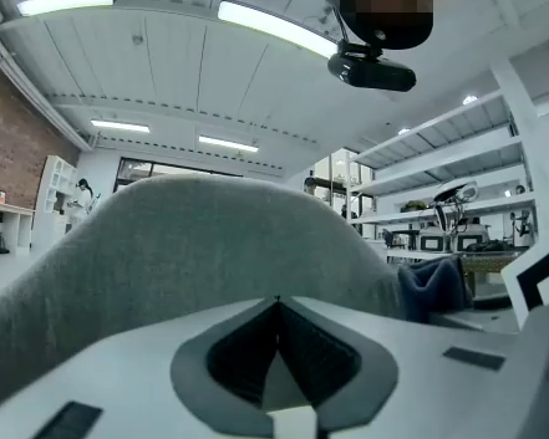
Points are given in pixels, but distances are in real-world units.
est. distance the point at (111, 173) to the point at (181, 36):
4.0 metres
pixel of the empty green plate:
not visible
